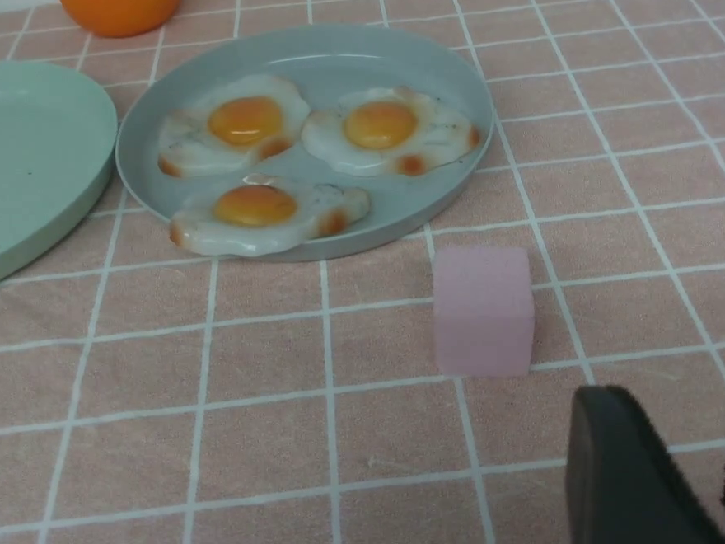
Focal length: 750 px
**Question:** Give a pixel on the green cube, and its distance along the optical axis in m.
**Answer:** I can't spot any green cube.

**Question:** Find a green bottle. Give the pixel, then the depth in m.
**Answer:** I can't find the green bottle in this picture.

